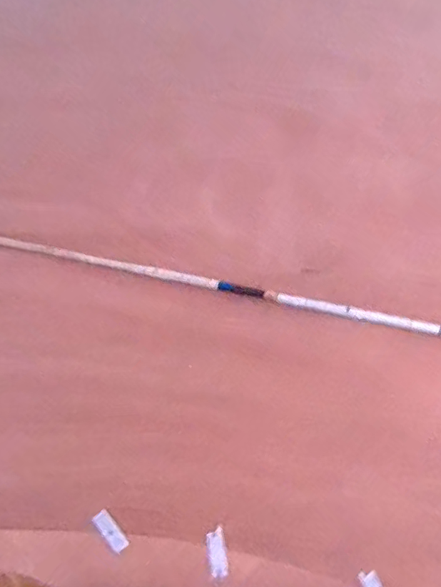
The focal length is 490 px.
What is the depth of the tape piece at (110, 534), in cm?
45.9
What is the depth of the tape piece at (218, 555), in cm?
45.0
